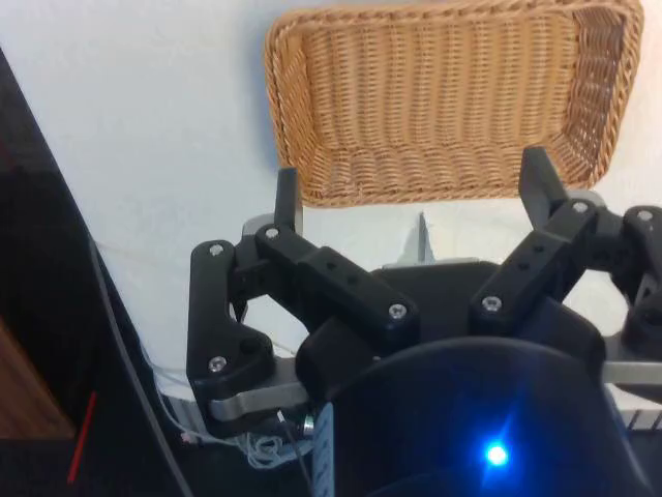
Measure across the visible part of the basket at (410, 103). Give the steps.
Real size ~ 29.8 cm
Edge pixels: (271, 110), (630, 90)
Apparent size = sqrt((630 - 271)**2 + (110 - 90)**2) = 360 px
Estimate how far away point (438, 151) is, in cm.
62.1
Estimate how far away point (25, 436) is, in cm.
112.0
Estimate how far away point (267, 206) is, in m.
0.693
